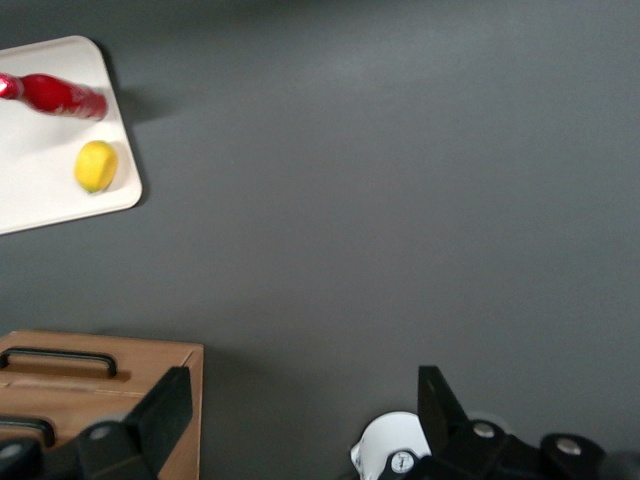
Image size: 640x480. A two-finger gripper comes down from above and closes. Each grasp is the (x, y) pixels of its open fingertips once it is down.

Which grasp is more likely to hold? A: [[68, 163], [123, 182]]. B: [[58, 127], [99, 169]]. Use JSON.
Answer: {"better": "A", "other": "finger_hits_object"}

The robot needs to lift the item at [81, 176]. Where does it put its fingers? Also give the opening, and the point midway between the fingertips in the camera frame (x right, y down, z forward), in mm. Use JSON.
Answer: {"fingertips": [[76, 146], [118, 186]], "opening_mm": 81, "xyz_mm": [-347, -113, 586]}

